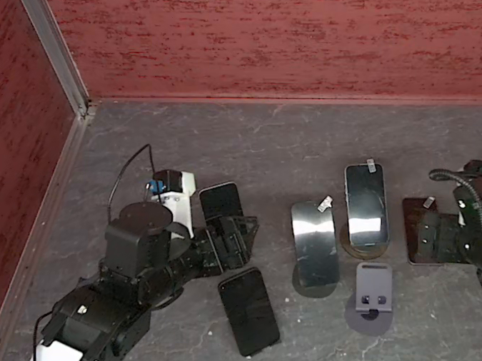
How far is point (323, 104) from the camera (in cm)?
124.0
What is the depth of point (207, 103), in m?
1.235
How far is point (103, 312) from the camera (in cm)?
52.4
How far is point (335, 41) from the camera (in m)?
1.127
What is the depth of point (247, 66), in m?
1.182
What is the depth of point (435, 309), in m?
0.919
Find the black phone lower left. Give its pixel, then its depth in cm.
(248, 294), 81.7 cm
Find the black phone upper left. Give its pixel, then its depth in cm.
(216, 202), 91.2 cm
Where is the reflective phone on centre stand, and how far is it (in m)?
(316, 273), 0.885 m
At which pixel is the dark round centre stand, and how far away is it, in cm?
(317, 292), 92.4 cm
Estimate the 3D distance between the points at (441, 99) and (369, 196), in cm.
44.0
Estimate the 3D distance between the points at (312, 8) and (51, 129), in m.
0.633
